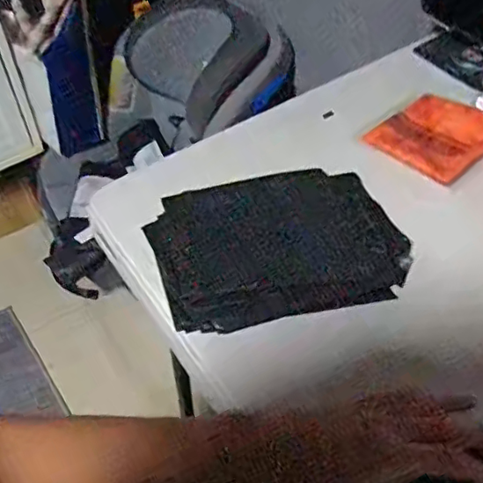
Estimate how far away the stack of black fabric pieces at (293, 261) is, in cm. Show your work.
Edge pixels: (163, 286), (406, 235)
Real size ≈ 25.6 cm
Size in the image = √((406 − 163)² + (286 − 235)²) = 248 px
Focal length ≈ 570 px
Distance = focal length × real size ÷ size in the image = 570 × 25.6 ÷ 248 = 58.8 cm
